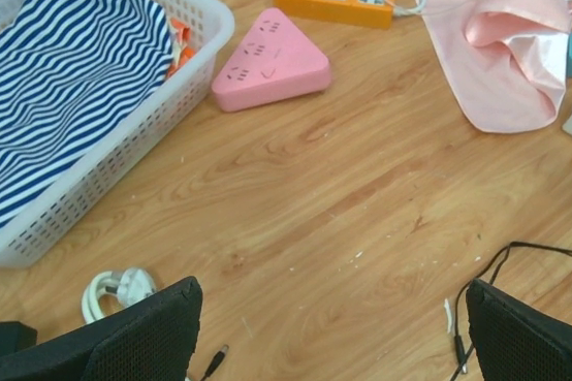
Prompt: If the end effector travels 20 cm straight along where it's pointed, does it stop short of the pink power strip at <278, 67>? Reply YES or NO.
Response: YES.

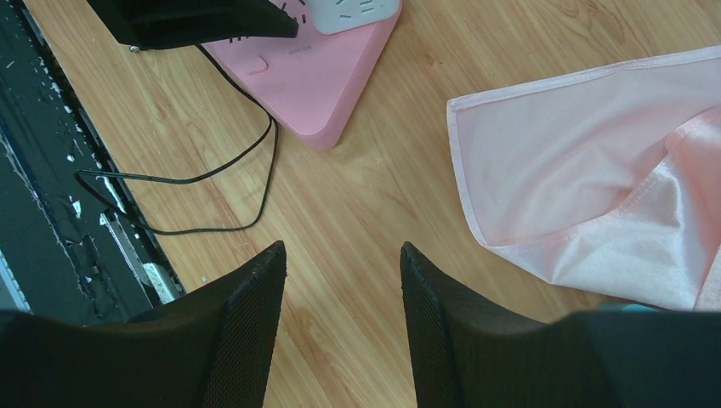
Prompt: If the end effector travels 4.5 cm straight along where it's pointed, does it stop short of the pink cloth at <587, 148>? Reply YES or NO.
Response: YES.

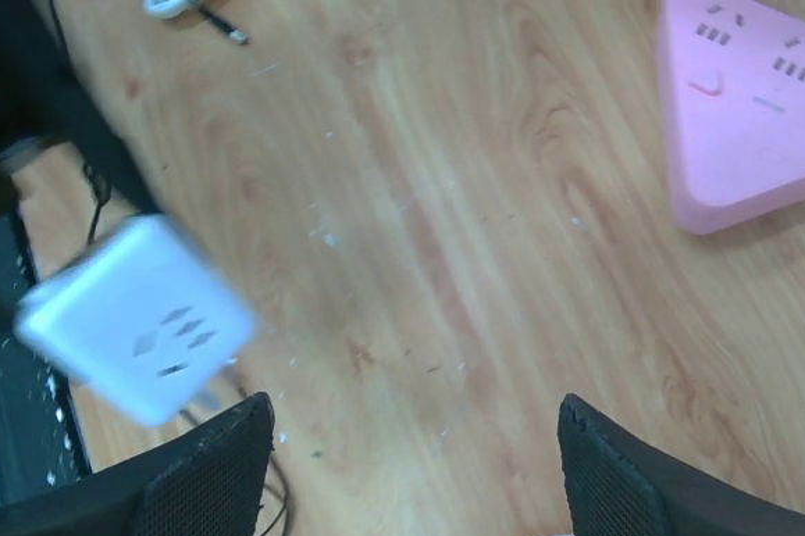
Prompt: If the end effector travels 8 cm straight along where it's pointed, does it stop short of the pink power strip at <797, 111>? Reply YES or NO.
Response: YES.

